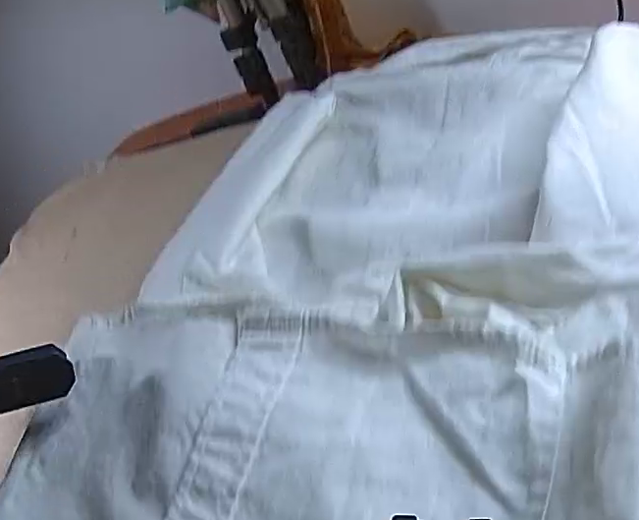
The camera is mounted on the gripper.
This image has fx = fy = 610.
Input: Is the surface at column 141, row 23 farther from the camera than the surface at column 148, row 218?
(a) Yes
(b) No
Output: a
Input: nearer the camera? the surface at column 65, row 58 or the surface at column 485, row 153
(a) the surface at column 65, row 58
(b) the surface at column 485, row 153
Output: b
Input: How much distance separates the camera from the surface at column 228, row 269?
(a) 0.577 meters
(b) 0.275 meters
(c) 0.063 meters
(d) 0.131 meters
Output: b
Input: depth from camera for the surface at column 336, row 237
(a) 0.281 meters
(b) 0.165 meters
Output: a
